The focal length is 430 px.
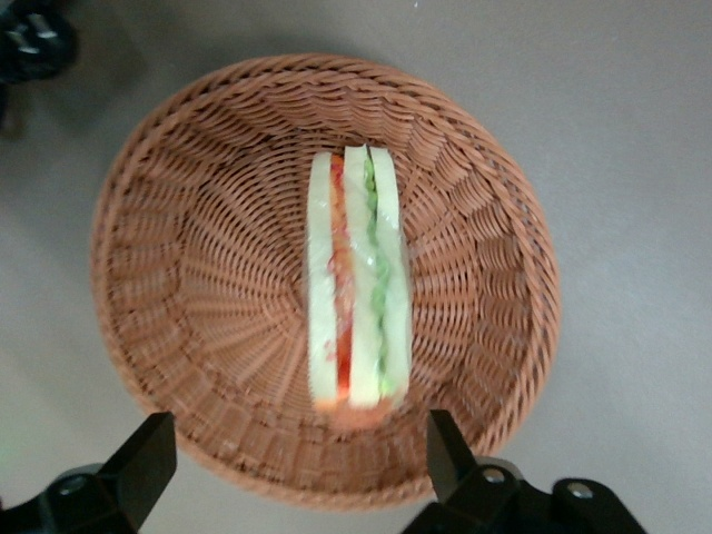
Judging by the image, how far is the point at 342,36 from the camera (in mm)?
267

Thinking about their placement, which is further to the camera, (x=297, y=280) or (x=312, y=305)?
(x=297, y=280)

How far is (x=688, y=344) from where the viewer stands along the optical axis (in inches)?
11.20

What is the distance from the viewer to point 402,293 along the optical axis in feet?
0.678

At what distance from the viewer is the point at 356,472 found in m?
0.303

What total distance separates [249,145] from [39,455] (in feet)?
1.214

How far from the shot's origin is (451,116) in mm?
222

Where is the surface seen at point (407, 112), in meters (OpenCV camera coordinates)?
(0.026, -0.086, 0.230)

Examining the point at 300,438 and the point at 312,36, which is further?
the point at 300,438

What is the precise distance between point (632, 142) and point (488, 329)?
142mm

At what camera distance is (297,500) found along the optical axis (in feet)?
0.983

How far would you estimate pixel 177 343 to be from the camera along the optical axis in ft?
1.040

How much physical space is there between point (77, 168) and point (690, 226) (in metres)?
0.423

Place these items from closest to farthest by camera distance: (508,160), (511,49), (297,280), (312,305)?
(312,305) < (508,160) < (511,49) < (297,280)

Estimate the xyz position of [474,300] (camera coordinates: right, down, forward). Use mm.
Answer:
(76, 19, 286)

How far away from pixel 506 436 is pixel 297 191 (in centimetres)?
20.2

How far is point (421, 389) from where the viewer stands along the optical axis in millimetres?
307

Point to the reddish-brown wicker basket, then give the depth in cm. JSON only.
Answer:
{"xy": [200, 279], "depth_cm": 31.0}
